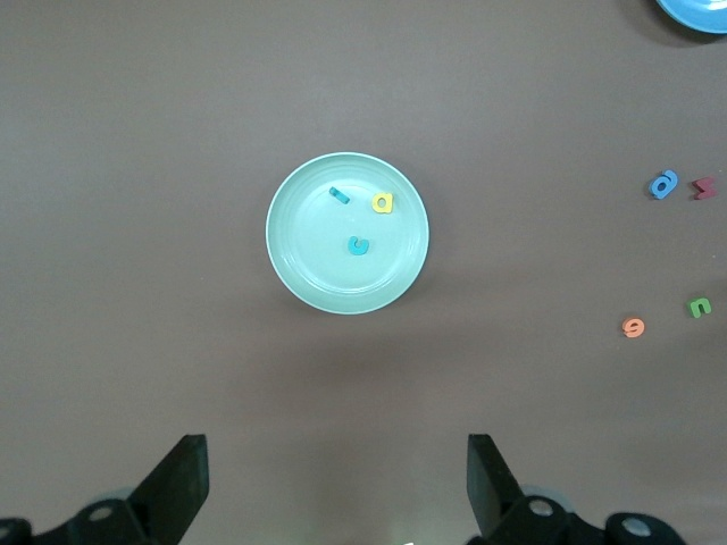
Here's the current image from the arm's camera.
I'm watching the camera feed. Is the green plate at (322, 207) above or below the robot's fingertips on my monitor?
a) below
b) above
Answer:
b)
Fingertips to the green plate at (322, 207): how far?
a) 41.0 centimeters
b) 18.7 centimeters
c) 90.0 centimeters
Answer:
a)
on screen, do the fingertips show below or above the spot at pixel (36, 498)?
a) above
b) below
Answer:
a)
